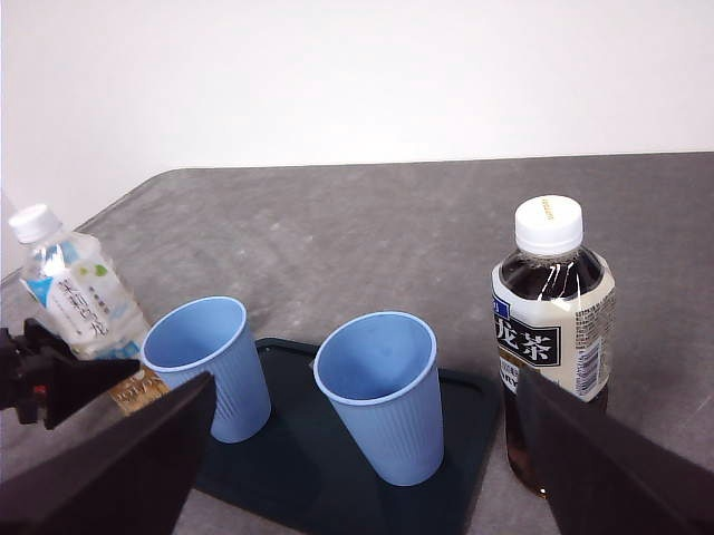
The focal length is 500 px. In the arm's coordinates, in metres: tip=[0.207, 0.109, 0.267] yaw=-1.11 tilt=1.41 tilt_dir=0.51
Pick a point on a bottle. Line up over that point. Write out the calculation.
Bottle: pixel (553, 287)
Spot straight below the gripper: below the picture
Gap right in the picture ≈ 0.074 m
Gap up in the picture ≈ 0.111 m
Picture right, in the arm's axes = (cos(yaw), sin(yaw)) = (cos(-1.11), sin(-1.11)) = (0.445, -0.896)
Picture up, in the arm's axes = (-sin(yaw), cos(yaw)) = (0.896, 0.445)
Move = gap right × picture right + gap up × picture up = 0.074 × (0.445, -0.896) + 0.111 × (0.896, 0.445) = (0.132, -0.017) m
Target = tip + move = (0.207, 0.109) + (0.132, -0.017) = (0.339, 0.092) m
Distance to move = √(0.132² + (-0.017)²) = 0.133 m
Lined up already (within 0.02 m)? 0.133 ≥ 0.02, so no
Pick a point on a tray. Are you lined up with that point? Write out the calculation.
Tray: pixel (301, 474)
Spot straight below the gripper: below the picture
Gap right in the picture ≈ -0.117 m
Gap up in the picture ≈ 0.164 m
Picture right, in the arm's axes = (cos(yaw), sin(yaw)) = (cos(-1.11), sin(-1.11)) = (0.445, -0.896)
Picture up, in the arm's axes = (-sin(yaw), cos(yaw)) = (0.896, 0.445)
Move = gap right × picture right + gap up × picture up = -0.117 × (0.445, -0.896) + 0.164 × (0.896, 0.445) = (0.095, 0.178) m
Target = tip + move = (0.207, 0.109) + (0.095, 0.178) = (0.302, 0.287) m
Distance to move = √(0.095² + 0.178²) = 0.202 m
Lined up (within 0.02 m)? 0.202 ≥ 0.02, so no
